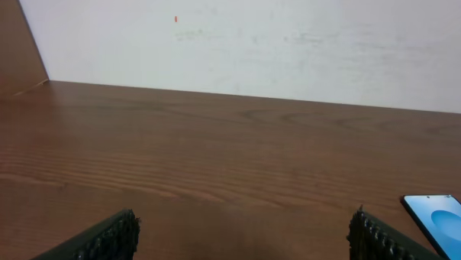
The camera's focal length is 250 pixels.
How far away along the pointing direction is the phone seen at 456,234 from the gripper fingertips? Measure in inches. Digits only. 5.4
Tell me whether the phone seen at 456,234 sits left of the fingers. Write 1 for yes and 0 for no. 0
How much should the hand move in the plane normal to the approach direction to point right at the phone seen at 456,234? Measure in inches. 9.7 to the right, then 6.2 down
